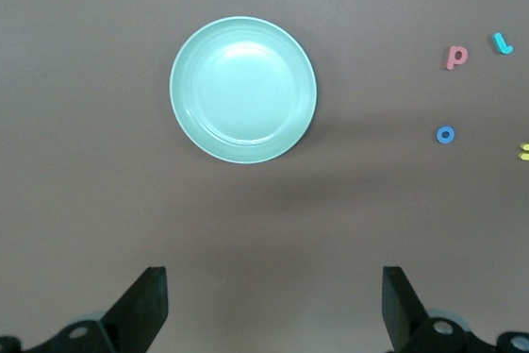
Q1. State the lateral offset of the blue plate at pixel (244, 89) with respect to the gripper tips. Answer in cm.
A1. left: 6.6

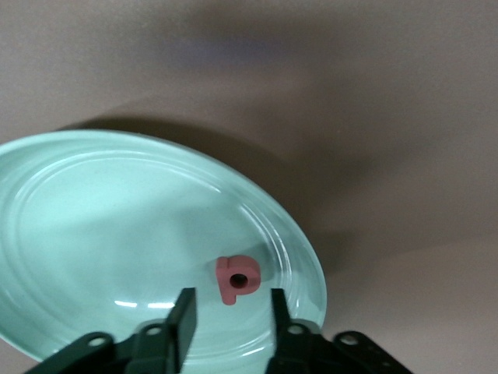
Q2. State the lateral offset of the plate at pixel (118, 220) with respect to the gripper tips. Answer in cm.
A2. left: 5.9

